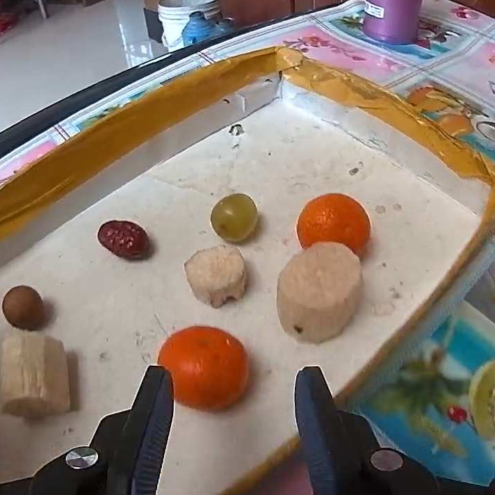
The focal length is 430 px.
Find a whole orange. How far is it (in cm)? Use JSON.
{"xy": [206, 360], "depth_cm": 15.4}
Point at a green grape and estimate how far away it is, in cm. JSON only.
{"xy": [233, 215], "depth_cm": 21.1}
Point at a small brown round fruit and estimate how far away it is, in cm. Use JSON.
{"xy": [21, 306], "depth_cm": 18.7}
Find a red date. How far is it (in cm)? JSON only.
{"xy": [122, 238], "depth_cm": 21.3}
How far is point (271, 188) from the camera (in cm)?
24.6
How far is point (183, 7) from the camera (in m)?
1.593
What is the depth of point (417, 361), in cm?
17.4
